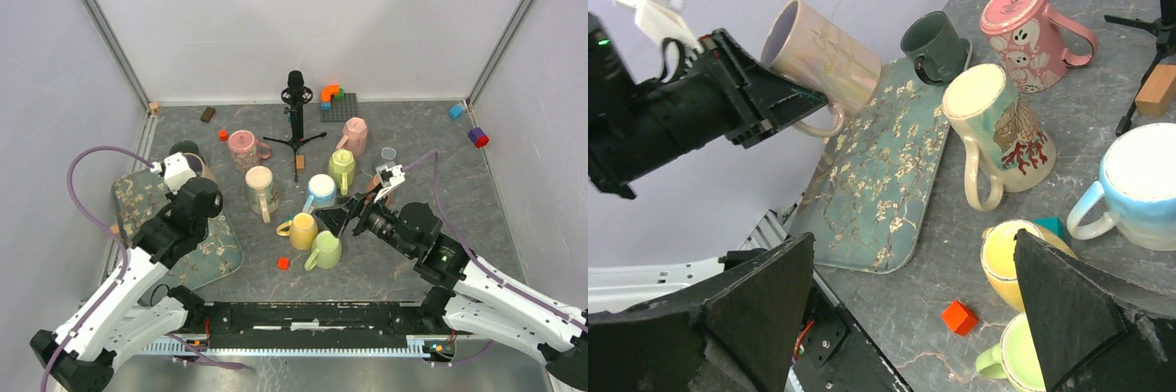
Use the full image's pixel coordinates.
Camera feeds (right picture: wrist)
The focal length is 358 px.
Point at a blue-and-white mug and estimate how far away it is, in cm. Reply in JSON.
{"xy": [1159, 185], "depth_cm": 26.7}
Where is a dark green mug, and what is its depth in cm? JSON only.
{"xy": [936, 45], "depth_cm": 56.6}
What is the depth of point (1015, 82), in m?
0.50
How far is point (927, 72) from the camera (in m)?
0.60
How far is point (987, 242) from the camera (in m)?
0.32
